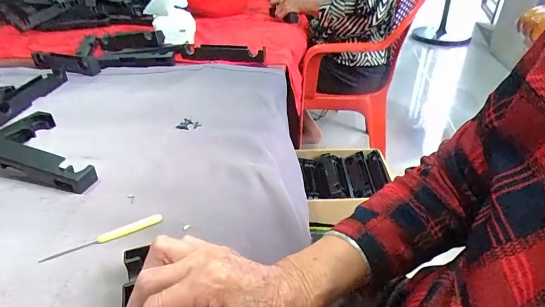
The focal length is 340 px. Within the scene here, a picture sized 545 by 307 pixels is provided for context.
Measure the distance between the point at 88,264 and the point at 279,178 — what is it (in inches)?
9.21

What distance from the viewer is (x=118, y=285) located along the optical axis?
1.014ft

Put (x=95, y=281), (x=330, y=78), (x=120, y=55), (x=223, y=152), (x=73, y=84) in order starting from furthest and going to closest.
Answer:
(x=330, y=78) → (x=120, y=55) → (x=73, y=84) → (x=223, y=152) → (x=95, y=281)

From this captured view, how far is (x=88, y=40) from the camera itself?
886 millimetres

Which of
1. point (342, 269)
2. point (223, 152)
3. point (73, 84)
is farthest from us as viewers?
point (73, 84)

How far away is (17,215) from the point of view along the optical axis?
0.389m

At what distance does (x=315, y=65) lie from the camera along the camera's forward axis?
38.86 inches

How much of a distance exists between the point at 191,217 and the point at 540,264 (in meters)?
0.303

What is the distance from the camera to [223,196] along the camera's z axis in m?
0.400

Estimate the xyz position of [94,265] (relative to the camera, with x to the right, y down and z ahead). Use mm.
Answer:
(-170, 108, 328)

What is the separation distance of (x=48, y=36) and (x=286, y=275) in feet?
3.546

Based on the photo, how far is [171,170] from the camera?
434 mm

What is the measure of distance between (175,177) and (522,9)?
2.656m

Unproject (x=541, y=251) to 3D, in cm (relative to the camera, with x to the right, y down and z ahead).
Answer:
(13.9, 5.1, 17.6)

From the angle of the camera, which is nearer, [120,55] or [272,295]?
[272,295]

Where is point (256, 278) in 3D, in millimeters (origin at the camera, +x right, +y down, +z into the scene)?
(-12, 90, 245)

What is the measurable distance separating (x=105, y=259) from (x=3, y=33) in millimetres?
1072

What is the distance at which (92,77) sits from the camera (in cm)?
72.2

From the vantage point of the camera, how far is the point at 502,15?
2.285 meters

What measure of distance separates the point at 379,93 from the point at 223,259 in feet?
3.289

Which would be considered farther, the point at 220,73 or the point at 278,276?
the point at 220,73

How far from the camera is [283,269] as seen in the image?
0.274 metres

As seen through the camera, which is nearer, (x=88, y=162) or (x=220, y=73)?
(x=88, y=162)
